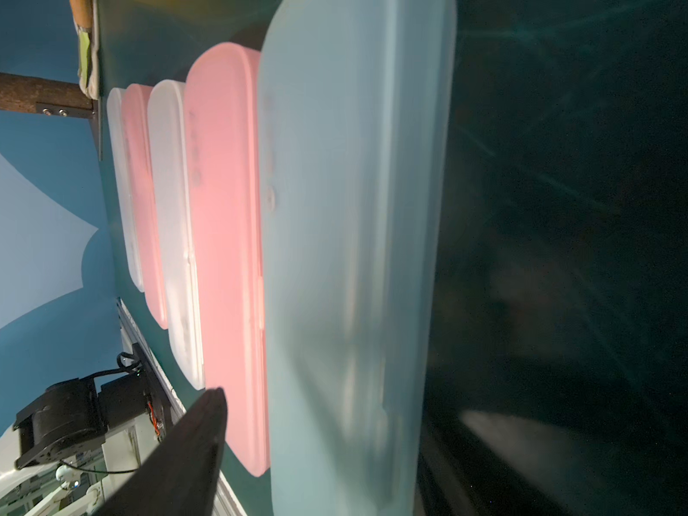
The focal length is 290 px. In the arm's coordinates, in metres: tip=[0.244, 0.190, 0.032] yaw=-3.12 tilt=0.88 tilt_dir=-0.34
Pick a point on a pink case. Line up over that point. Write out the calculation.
Pink case: pixel (136, 95)
Spot straight below the gripper: (319, 410)
Offset right in the image ≈ -0.237 m
Offset up in the image ≈ 0.136 m
Image right, in the arm's axes = (cos(yaw), sin(yaw)) = (cos(-3.12), sin(-3.12)) = (-1.000, -0.022)
Image up, in the arm's axes = (-sin(yaw), cos(yaw)) = (0.022, -1.000)
Move = offset right × image right + offset up × image up = -0.237 × (-1.000, -0.022) + 0.136 × (0.022, -1.000) = (0.240, -0.131) m
New position = tip + move = (0.244, 0.190) + (0.240, -0.131) = (0.484, 0.059) m
Length of the move = √(0.240² + (-0.131)²) = 0.273 m
Lined up before moving (within 0.02 m)? 0.273 ≥ 0.02, so no
